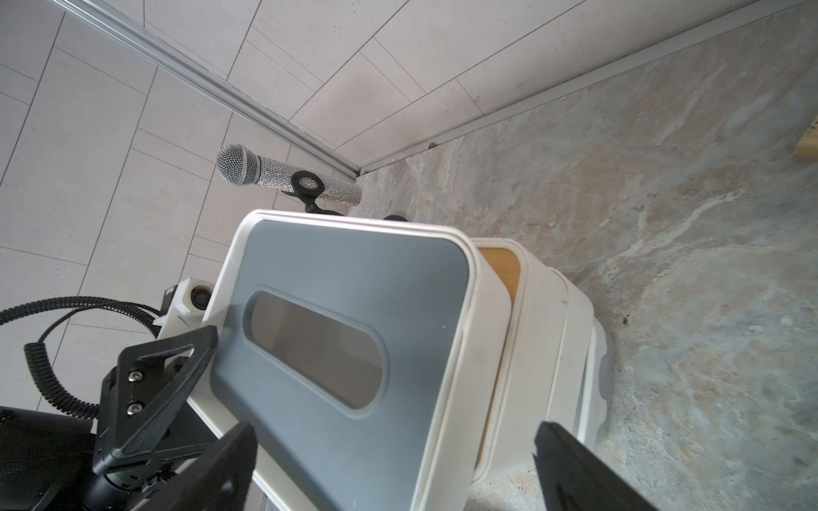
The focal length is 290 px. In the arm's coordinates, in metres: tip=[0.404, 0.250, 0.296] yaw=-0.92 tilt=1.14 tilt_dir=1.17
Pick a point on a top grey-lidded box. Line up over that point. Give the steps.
Top grey-lidded box: at (359, 313)
Going straight down, the gripper lands at: (452, 432)
Error right in the picture ~ -0.045 m
Error up in the picture ~ 0.053 m
Picture right, in the arm's axes = (cos(yaw), sin(yaw)) = (cos(-0.92), sin(-0.92)) = (0.606, -0.796)
Picture up, in the arm's axes = (-sin(yaw), cos(yaw)) = (0.796, 0.606)
Move = error right * picture right + error up * picture up = -0.045 * (0.606, -0.796) + 0.053 * (0.796, 0.606) = (0.015, 0.068) m
New position = tip + move = (0.404, 0.250) + (0.015, 0.068) = (0.419, 0.318) m
Distance to move = sqrt(0.015**2 + 0.068**2) = 0.070 m
Lined up to begin with (within 0.02 m)? 0.070 >= 0.02, so no
